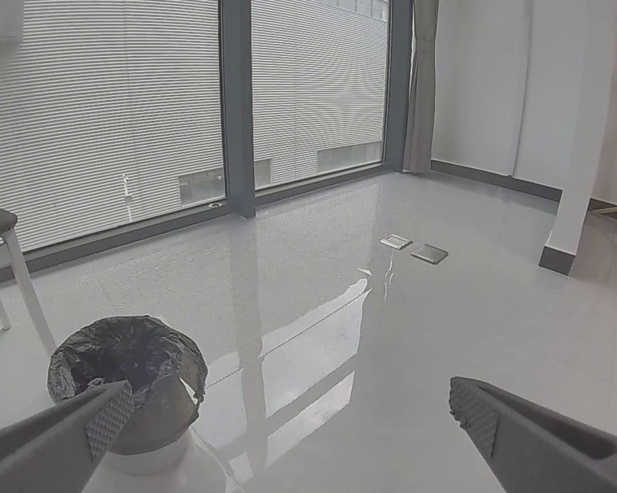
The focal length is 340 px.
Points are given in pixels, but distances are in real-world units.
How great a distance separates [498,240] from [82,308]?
176.2 cm

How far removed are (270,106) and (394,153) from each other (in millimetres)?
1279

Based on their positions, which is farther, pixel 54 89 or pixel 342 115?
pixel 342 115

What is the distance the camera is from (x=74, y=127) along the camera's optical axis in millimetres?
1102

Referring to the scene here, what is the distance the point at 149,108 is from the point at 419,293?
4.353ft

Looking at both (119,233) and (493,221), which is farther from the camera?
(493,221)

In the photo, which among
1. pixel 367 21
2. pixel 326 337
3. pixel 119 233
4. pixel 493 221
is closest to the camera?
pixel 326 337

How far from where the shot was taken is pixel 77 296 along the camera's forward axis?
100.2 cm

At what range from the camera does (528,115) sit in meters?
2.08

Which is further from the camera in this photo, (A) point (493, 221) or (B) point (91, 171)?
(A) point (493, 221)

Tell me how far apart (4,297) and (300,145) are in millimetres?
1689

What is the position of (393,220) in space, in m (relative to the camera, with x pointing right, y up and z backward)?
(0.443, 0.133, -1.721)

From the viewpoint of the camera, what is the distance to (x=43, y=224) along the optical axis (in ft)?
3.71

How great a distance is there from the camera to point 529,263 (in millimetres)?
1321

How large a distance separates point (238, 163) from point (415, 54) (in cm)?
165.8

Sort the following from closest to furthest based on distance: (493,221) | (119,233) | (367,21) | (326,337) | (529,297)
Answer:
(326,337)
(529,297)
(119,233)
(493,221)
(367,21)

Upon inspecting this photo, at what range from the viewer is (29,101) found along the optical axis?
37.09 inches

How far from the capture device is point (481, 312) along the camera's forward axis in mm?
1022

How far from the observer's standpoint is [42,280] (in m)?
1.05

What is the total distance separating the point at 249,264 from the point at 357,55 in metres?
1.68

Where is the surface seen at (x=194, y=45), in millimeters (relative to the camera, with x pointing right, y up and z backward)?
(-522, 924, -1334)

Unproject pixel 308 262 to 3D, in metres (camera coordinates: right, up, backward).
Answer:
(0.000, -0.059, -1.300)

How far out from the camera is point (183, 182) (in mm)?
1543
